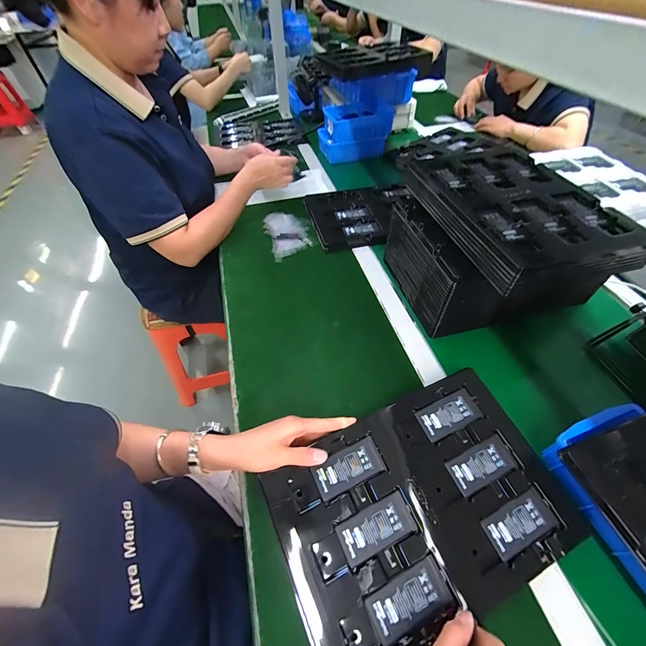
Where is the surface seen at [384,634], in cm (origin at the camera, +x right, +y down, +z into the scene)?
(6.1, 31.1, 30.9)

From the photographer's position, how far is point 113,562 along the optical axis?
0.712 feet

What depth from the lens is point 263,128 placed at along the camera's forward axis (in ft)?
4.01

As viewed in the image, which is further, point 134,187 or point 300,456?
point 134,187

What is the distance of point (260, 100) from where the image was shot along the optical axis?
4.485 feet

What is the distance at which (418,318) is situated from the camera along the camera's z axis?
1.937 feet

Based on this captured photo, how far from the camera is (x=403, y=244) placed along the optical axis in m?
0.60

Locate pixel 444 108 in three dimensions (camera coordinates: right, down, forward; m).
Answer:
(0.538, -0.951, 1.374)

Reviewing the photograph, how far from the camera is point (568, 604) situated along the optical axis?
329 mm

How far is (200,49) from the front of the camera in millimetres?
1969

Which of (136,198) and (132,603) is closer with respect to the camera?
(132,603)

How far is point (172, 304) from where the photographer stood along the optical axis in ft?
2.79

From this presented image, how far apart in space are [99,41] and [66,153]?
0.641 ft

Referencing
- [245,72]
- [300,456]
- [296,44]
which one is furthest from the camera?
[296,44]

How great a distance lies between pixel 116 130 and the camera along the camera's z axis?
1.765 feet

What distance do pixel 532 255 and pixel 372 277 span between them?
0.986ft

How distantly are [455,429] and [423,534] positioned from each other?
0.13m

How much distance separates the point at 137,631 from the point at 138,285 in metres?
0.78

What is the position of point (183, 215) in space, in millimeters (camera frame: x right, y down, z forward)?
(-294, -226, 656)

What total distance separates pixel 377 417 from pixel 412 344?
187mm

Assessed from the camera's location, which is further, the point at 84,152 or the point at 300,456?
the point at 84,152

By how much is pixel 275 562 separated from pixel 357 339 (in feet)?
1.11

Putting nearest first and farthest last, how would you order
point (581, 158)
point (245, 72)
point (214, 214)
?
point (214, 214), point (581, 158), point (245, 72)
